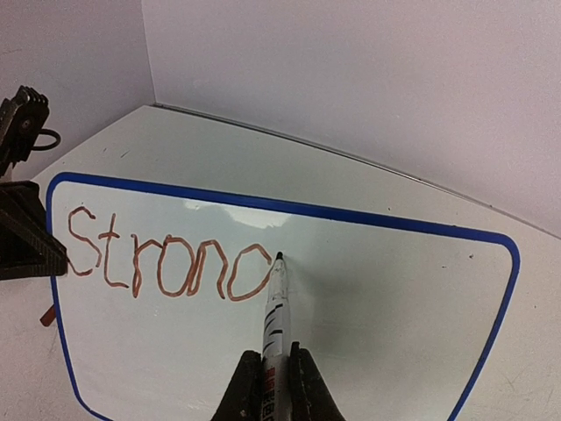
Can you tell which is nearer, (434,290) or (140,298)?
(434,290)

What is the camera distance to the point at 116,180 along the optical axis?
0.151 m

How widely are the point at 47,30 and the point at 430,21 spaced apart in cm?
69.4

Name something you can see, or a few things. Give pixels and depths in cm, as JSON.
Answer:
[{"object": "white marker", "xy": [276, 325], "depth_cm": 10.0}]

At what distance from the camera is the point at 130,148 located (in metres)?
0.557

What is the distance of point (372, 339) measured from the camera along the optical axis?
0.488 ft

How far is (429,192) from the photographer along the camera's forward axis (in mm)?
470

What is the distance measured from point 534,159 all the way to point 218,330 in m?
0.556

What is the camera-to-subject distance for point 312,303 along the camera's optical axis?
148mm

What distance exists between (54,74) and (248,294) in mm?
635

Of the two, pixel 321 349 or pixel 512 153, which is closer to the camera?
pixel 321 349

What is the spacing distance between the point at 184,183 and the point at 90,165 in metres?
0.224

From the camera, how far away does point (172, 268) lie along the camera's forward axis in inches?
6.05

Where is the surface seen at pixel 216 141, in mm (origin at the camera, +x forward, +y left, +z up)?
(576, 112, 137)

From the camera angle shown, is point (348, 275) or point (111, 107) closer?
point (348, 275)

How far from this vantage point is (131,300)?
162 millimetres

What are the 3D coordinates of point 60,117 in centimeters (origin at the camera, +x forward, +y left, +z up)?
(52.4, 46.4, 20.6)

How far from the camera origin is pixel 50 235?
0.529 feet
